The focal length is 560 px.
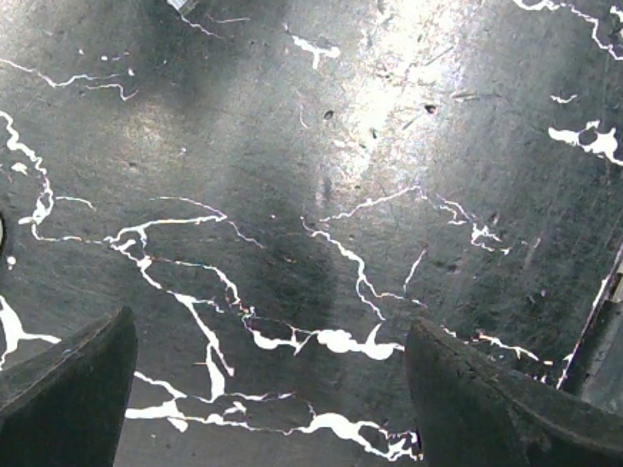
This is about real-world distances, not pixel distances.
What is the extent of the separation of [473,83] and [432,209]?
4.5 cm

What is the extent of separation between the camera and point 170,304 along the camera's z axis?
0.19 metres

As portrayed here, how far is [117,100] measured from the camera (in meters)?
0.18

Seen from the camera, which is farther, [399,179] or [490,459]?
[399,179]

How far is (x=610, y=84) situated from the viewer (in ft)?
0.67

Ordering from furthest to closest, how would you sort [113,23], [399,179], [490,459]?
[399,179], [113,23], [490,459]

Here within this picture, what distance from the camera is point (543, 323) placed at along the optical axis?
0.22 m

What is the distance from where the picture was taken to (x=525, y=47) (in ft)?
0.65

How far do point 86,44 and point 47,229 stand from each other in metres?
0.06

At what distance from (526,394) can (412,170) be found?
116mm

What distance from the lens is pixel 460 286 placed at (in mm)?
208

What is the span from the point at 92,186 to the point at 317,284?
0.09 m

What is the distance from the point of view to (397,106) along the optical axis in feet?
0.64

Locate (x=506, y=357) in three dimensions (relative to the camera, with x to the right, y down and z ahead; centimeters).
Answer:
(7.4, 4.7, 21.6)

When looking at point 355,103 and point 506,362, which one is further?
point 506,362

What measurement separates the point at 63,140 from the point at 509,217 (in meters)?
0.16

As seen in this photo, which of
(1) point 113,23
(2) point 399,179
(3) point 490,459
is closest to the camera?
(3) point 490,459

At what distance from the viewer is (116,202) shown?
0.610 ft

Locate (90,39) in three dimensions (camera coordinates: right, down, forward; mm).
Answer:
(-71, -62, 177)

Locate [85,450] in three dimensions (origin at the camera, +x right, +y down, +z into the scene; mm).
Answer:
(-45, 43, 106)

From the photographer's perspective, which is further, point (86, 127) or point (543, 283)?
point (543, 283)

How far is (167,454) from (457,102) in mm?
165

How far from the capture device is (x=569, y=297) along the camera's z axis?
0.706 feet
